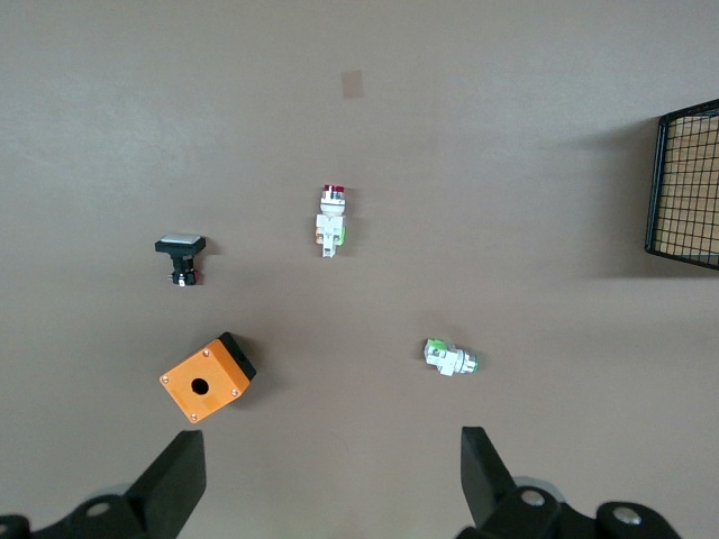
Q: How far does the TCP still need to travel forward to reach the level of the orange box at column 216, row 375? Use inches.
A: 13.6 in
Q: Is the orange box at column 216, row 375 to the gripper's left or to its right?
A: Left
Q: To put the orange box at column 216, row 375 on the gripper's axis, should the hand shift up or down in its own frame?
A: Down
